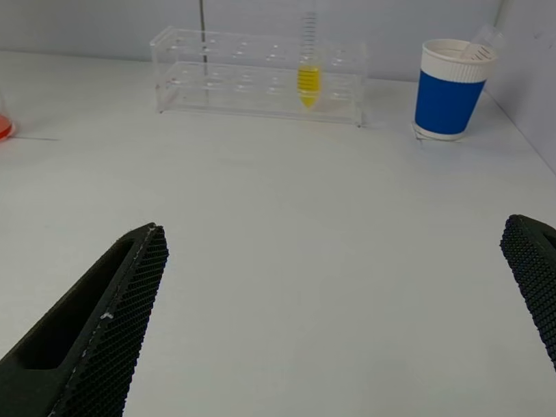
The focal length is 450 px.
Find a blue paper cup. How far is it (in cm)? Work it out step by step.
Position in the image: (453, 77)
Opposite edges: (449, 139), (461, 40)
Span in the image = √((461 − 449)² + (139 − 40)²) = 100 px
Real span ≈ 11.0 cm
Distance = focal length × real span / span in the image = 450 × 11.0 / 100 = 49.5 cm
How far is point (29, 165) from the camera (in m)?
0.404
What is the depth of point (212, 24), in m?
0.620
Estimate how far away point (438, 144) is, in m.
0.493
